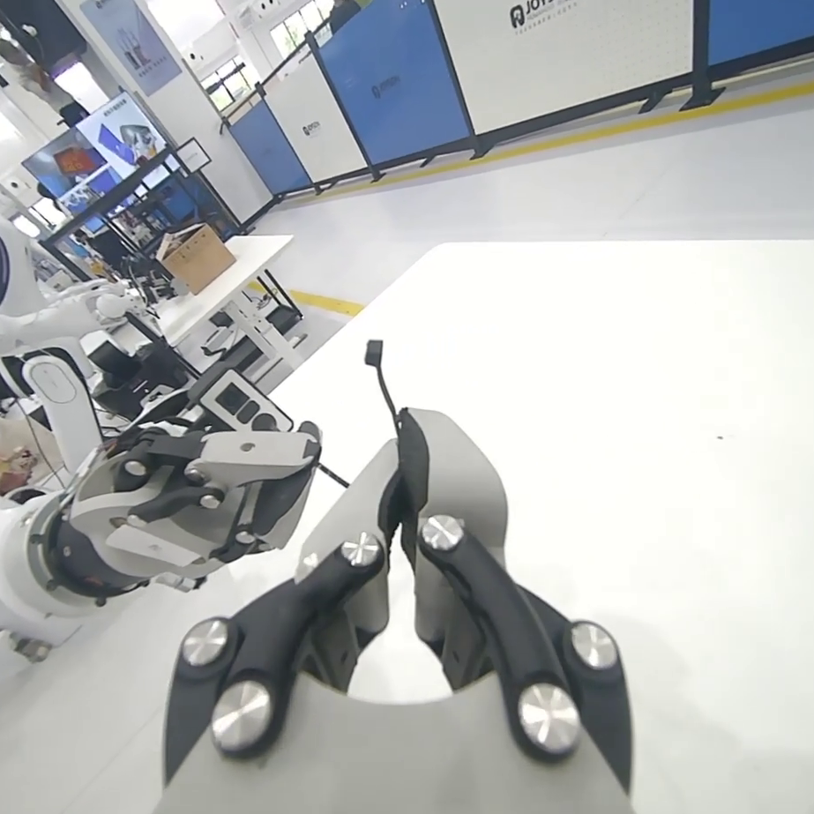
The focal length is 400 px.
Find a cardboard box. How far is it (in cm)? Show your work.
Position in the image: (194, 253)
Endpoints: (171, 273), (216, 234)
Span in the image = sqrt((216 - 171)^2 + (273 - 234)^2) = 60 px
Real span: about 22.6 cm
Depth = focal length * real span / span in the image = 400 * 22.6 / 60 = 150.7 cm
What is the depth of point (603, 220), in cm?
165.8
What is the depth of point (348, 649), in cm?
8.3
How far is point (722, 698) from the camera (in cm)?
20.2
